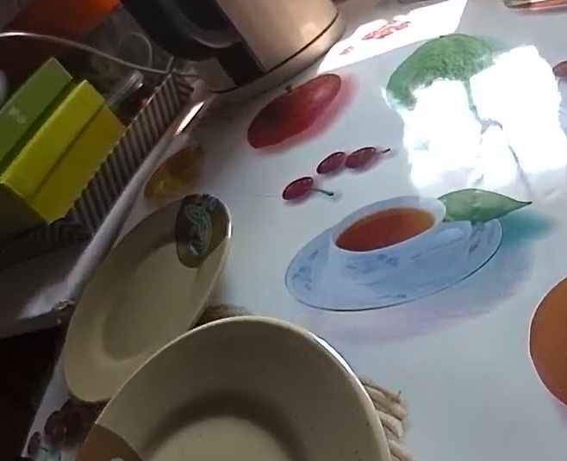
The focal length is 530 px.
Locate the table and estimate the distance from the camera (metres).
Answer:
[532,173], 0.222 metres

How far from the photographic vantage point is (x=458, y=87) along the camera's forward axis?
301mm

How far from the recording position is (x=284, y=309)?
0.838 ft

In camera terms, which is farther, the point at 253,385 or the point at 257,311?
the point at 257,311

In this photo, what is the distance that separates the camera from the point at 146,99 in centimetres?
59.8

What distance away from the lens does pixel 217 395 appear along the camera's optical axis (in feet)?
0.55

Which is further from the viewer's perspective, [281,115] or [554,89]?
[281,115]

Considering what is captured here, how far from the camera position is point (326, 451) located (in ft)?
0.42

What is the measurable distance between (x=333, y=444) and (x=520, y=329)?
3.52 inches

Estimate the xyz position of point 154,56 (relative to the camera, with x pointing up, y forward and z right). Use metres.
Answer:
(0.229, 0.651, -0.169)

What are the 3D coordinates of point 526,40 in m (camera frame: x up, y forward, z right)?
(0.129, 0.300, 0.147)

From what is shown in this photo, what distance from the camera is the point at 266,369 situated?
6.17 inches

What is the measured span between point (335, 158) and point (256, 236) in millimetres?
67

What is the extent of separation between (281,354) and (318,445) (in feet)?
0.10

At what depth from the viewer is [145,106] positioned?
0.55m

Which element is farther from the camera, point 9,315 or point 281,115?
point 9,315

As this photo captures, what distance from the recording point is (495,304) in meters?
0.19

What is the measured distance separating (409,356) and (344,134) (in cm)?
17.8
